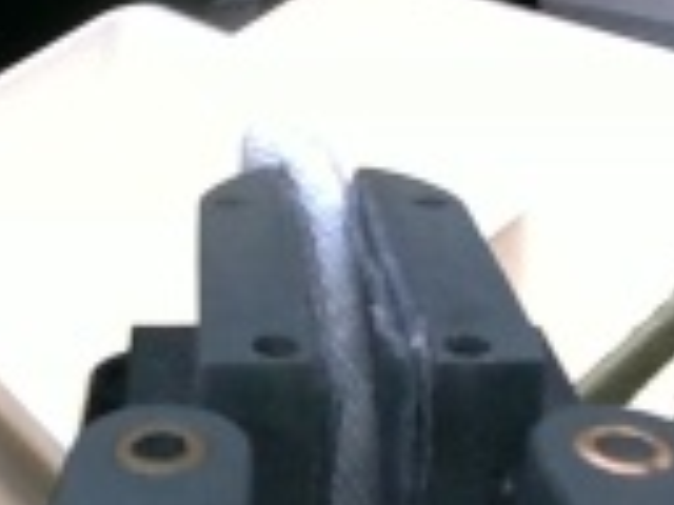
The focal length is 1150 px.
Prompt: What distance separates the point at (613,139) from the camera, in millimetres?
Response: 563 millimetres from the camera.

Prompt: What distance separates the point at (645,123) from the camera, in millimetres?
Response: 568 millimetres from the camera.

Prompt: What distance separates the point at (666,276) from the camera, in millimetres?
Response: 489 millimetres from the camera.

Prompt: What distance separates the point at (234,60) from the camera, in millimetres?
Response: 561 millimetres from the camera.

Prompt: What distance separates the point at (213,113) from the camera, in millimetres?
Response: 590 millimetres from the camera.

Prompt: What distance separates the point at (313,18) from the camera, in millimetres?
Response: 717 millimetres from the camera.

